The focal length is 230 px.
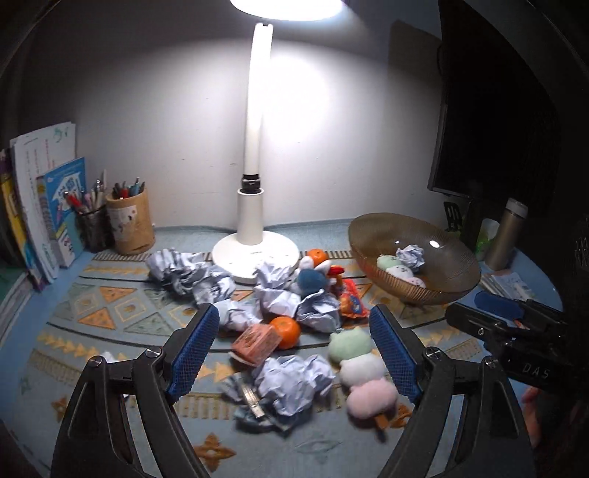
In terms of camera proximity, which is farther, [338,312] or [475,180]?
[475,180]

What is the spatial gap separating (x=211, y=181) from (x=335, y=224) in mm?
292

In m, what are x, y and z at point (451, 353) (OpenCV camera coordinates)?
(0.232, 0.157, 0.241)

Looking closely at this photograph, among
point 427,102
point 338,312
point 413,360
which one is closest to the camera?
point 413,360

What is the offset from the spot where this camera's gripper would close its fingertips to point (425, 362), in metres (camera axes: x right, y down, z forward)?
(0.049, 0.008, -0.067)

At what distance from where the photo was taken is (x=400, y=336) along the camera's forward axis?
3.17 inches

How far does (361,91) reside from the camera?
375mm

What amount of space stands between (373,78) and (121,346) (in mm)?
643

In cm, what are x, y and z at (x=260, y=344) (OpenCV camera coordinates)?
(-3.1, 9.6, 20.3)

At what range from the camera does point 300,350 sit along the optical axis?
10.08 inches

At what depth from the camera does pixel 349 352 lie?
0.228 meters

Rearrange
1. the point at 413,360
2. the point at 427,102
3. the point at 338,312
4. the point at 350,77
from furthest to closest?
the point at 427,102 → the point at 350,77 → the point at 338,312 → the point at 413,360

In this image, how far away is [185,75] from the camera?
311mm

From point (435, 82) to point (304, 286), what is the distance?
22.44 inches

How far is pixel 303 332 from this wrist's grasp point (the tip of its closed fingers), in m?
0.171

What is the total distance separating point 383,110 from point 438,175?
0.605 ft

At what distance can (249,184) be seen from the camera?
0.375 metres

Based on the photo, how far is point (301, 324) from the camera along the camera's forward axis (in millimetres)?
292

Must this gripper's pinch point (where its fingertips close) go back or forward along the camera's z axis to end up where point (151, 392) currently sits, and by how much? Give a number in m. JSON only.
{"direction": "back", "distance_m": 0.082}

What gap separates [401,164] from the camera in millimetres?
470

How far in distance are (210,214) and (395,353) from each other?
46.0 centimetres

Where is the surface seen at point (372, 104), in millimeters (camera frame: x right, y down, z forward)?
(171, -299, 391)

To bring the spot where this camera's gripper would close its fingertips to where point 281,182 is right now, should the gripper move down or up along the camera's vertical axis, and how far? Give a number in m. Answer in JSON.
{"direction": "up", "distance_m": 0.166}

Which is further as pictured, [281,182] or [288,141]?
[281,182]

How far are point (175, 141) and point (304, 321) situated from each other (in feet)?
1.336

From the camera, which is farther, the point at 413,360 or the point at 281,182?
the point at 281,182

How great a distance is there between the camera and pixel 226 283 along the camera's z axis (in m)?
0.285
